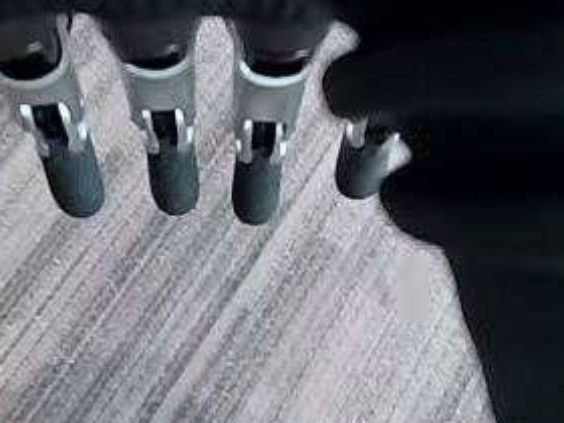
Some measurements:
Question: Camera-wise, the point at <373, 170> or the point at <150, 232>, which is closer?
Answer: The point at <373, 170> sits closer.

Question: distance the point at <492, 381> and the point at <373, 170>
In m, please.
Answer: The distance is about 0.104 m.

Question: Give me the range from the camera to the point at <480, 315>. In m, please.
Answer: Around 0.069 m.

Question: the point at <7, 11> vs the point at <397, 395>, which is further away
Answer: The more distant is the point at <397, 395>.

